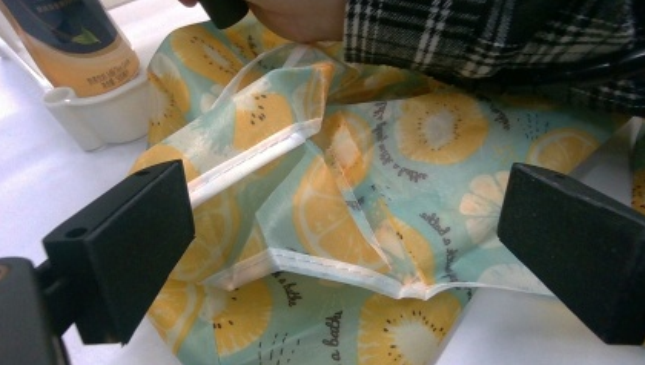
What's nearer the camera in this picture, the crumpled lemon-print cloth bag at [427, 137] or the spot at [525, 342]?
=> spot at [525, 342]
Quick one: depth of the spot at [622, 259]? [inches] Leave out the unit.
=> 2.5
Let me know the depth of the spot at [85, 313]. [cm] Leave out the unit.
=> 6.0
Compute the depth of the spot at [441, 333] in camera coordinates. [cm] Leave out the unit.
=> 12.7
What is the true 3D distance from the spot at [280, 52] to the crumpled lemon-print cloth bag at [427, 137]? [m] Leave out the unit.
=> 0.090
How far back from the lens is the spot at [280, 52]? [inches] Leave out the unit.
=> 7.1
